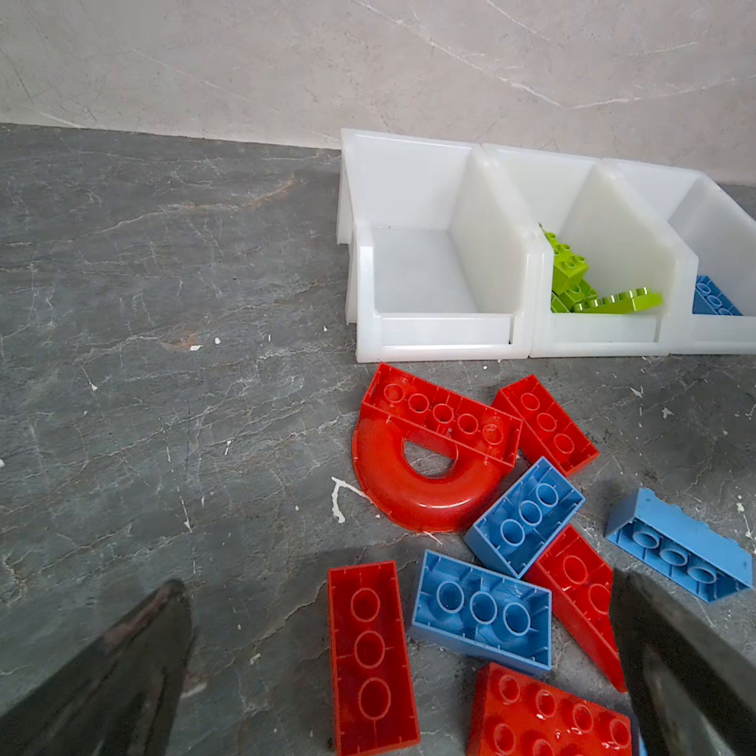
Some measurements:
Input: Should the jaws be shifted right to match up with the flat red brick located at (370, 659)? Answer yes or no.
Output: no
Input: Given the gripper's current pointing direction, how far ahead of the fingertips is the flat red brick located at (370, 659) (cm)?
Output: 5.0
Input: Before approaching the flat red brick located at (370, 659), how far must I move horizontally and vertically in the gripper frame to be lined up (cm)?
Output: 1.4 left, then 10.0 down
